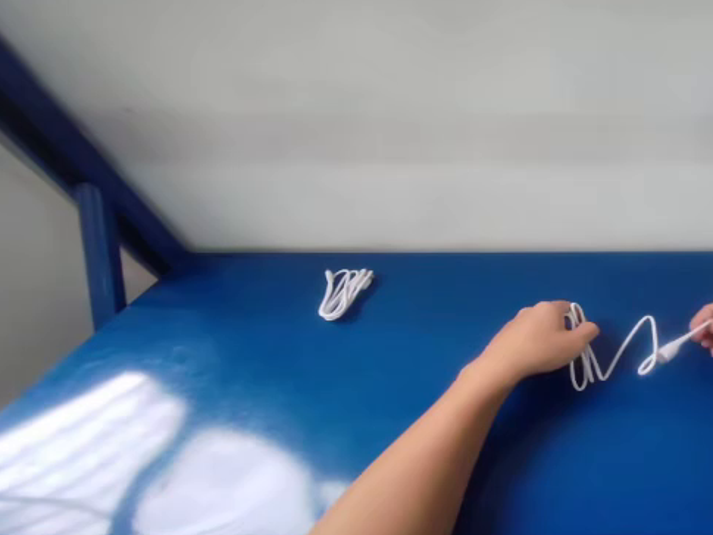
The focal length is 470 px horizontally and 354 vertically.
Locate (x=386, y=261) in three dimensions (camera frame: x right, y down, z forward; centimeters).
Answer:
(3.7, -1.0, 63.1)

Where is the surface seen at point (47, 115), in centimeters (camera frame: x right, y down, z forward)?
(-28.2, -20.5, 64.0)

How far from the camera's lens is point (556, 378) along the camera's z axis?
1.328 ft

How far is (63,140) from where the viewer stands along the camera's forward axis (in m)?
0.659

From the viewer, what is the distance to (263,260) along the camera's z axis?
2.281ft

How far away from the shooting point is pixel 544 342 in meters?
0.365

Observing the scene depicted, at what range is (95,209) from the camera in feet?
2.288

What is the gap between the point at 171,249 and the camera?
2.435 ft

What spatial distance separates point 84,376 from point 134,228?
0.724 feet

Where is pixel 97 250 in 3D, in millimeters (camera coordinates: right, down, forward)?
(-267, -28, 710)

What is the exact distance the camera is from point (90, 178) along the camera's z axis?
67.8 cm

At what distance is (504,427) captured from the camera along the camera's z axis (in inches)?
15.69

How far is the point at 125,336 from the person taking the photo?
643 millimetres
